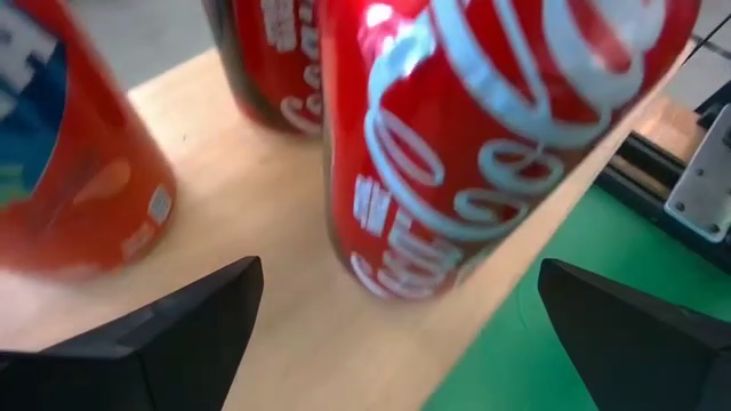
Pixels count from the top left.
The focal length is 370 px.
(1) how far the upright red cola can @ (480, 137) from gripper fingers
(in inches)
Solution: 2.1
